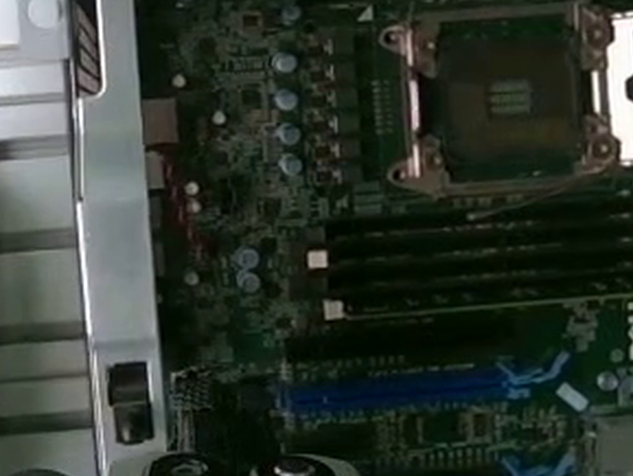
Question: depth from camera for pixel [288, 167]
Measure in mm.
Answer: 346

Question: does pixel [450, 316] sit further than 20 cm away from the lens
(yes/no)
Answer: yes

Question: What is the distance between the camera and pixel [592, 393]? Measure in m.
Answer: 0.390

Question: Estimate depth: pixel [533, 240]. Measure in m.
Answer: 0.374

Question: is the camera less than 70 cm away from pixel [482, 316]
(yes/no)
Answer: yes

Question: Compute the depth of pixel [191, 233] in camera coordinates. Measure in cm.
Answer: 34.4

